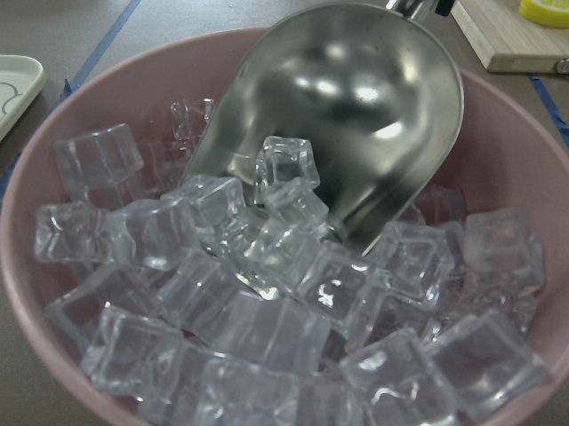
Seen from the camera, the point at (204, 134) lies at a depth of 19.4 cm.
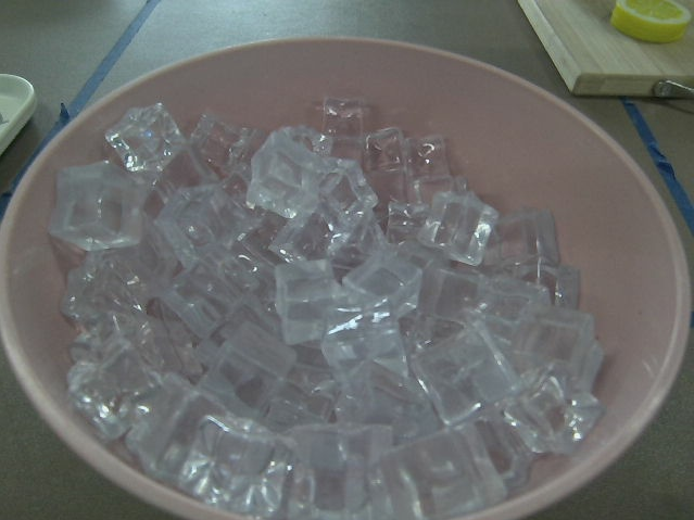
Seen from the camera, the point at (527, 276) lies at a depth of 19.8 cm.
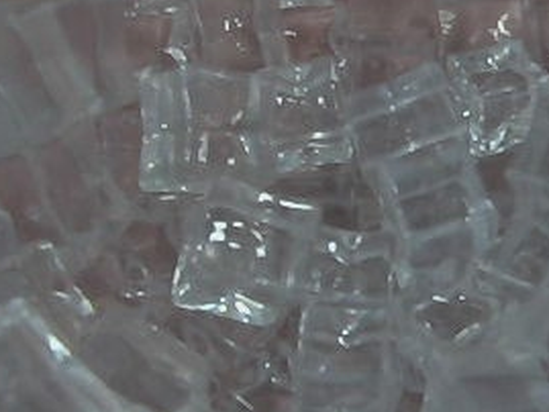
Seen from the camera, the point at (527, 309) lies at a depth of 16.8 cm.
